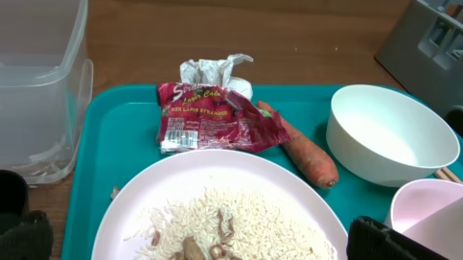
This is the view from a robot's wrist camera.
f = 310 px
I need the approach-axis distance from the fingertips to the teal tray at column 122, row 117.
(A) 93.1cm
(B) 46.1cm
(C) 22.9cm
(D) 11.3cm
C
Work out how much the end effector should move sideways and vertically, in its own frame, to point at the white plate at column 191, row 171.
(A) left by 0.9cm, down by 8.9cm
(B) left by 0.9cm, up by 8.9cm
A
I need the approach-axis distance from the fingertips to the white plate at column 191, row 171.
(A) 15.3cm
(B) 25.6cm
A
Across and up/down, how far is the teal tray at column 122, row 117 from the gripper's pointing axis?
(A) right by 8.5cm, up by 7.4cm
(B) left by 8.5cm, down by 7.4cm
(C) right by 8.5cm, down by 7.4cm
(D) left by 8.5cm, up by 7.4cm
B
